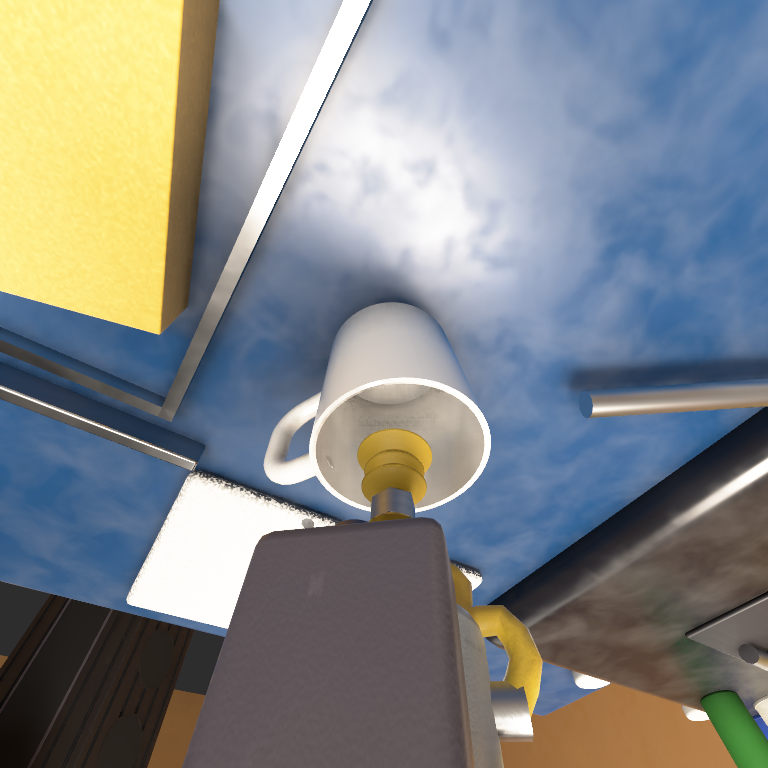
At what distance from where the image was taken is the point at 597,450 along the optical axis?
0.929 feet

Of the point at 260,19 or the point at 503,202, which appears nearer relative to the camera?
the point at 260,19

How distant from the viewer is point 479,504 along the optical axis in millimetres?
310

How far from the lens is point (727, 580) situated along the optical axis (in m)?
0.33

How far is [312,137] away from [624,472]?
0.30 m

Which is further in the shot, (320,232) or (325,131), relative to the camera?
(320,232)

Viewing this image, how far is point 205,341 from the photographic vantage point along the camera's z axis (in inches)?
8.51

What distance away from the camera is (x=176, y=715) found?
2.40 meters

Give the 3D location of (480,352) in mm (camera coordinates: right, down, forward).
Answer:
(57, -19, 237)

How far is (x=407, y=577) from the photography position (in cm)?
5.6

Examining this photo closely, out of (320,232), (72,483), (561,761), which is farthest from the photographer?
(561,761)

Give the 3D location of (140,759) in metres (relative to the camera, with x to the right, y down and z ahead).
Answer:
(-0.495, 0.764, 0.813)

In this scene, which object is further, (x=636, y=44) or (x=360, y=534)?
(x=636, y=44)

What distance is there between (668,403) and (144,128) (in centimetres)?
27.5

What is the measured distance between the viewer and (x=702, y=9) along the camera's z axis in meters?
0.16

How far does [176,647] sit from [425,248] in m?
1.17

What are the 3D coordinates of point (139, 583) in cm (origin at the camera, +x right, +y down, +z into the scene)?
(-20.2, 16.4, 33.0)

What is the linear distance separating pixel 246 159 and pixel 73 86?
6.2 centimetres

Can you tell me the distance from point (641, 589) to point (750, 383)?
7.84 inches

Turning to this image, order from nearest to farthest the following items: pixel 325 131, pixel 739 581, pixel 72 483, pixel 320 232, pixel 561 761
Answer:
pixel 325 131
pixel 320 232
pixel 72 483
pixel 739 581
pixel 561 761

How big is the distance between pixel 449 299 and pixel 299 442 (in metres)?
0.14

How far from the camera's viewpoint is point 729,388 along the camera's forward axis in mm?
222

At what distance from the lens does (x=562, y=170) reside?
18.6 cm
